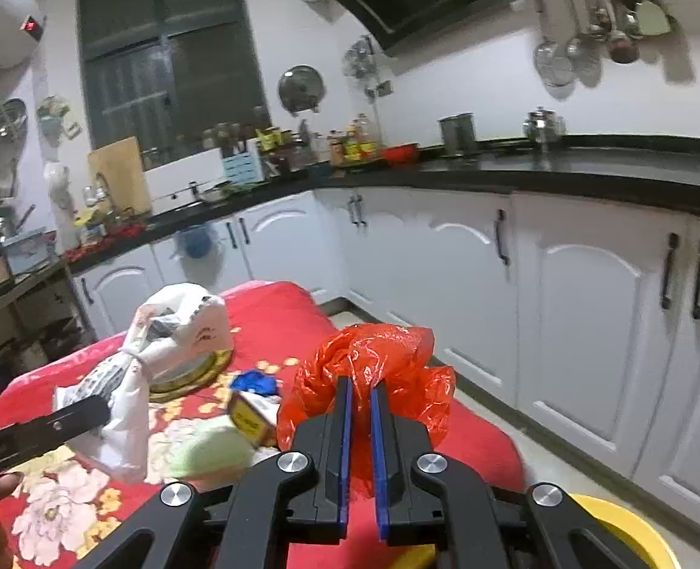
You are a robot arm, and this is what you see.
Checking the surface at [226, 179] against the surface at [595, 200], the farther from the camera turns out to be the surface at [226, 179].
Checking the surface at [285, 347] against the surface at [78, 433], the farther from the camera turns out to be the surface at [285, 347].
Checking the surface at [284, 13] against the surface at [463, 357], the farther from the camera turns out to be the surface at [284, 13].
